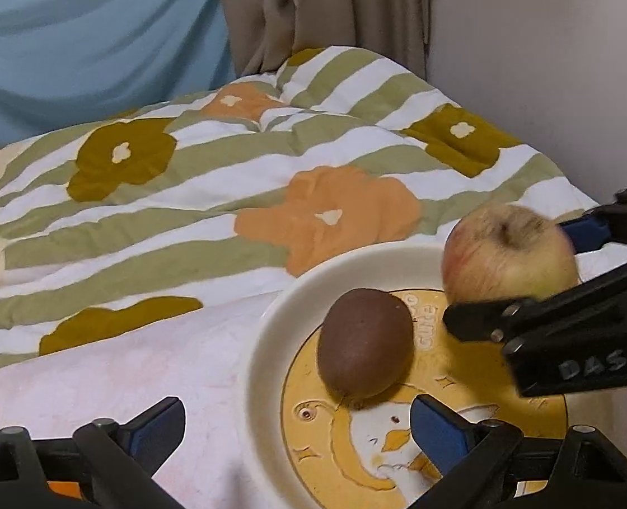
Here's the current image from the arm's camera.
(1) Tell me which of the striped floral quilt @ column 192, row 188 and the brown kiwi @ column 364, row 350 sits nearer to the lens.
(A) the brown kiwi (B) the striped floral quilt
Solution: (A)
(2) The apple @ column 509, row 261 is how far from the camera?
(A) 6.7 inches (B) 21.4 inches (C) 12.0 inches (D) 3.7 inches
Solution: (A)
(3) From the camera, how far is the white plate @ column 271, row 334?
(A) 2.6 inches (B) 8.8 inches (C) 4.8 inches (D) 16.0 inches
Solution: (B)
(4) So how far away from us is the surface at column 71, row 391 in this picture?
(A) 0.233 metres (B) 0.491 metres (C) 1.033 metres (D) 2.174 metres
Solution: (A)
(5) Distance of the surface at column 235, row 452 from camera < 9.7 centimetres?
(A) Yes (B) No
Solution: (B)
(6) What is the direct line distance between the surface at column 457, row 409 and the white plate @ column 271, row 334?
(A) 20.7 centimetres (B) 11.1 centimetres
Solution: (B)
